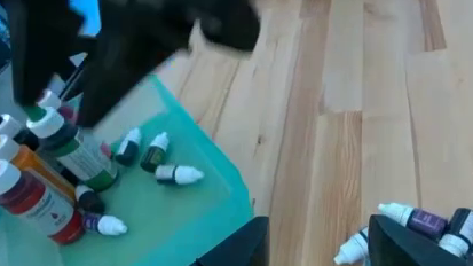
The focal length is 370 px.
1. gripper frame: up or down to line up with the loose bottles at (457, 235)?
Down
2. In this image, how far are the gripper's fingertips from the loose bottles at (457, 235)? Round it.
Approx. 0.17 m
